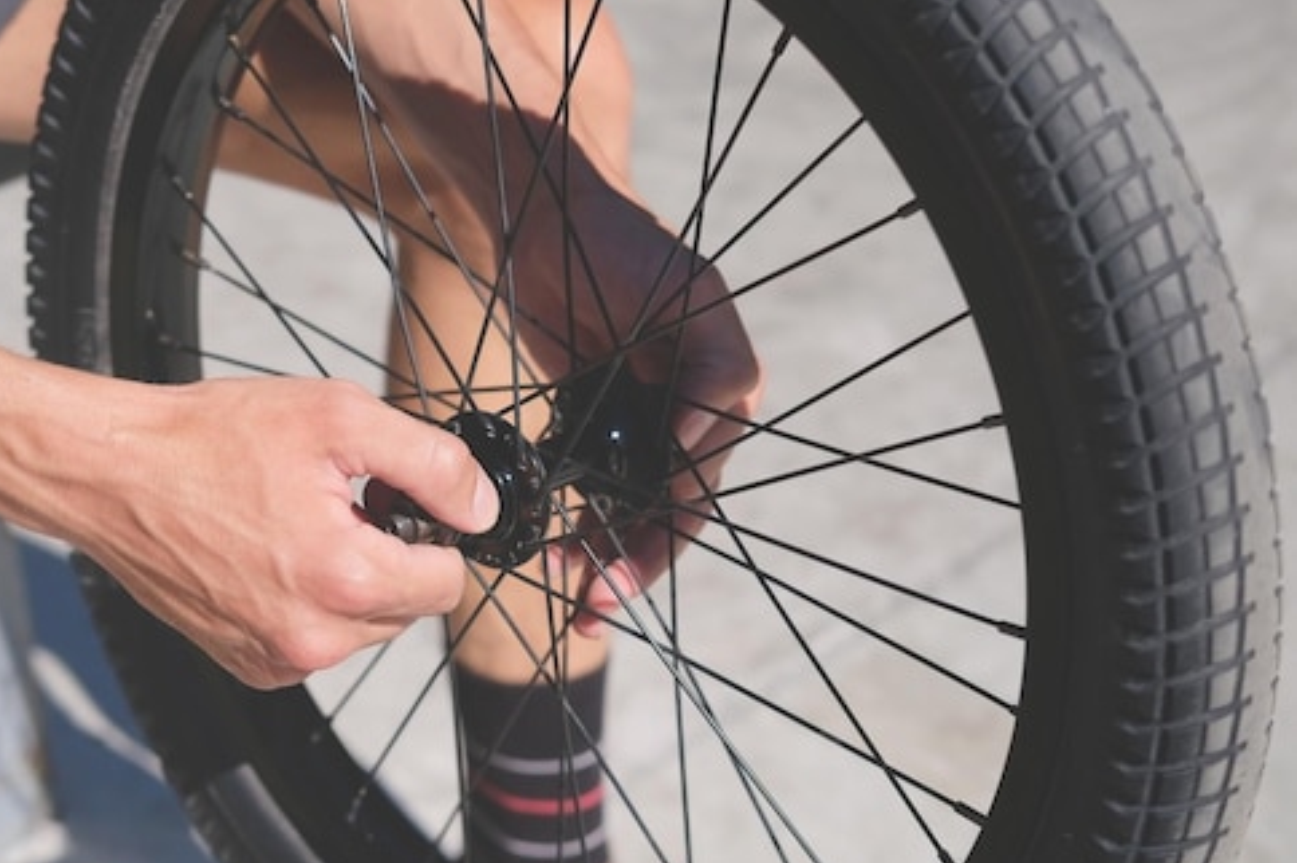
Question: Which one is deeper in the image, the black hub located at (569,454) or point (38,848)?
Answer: point (38,848)

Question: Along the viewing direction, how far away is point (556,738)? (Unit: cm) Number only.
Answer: 172.9

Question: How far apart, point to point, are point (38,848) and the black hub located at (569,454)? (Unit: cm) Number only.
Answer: 58.4

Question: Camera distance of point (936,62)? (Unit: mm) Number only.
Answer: 1272

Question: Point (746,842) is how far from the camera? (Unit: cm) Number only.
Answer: 189.6

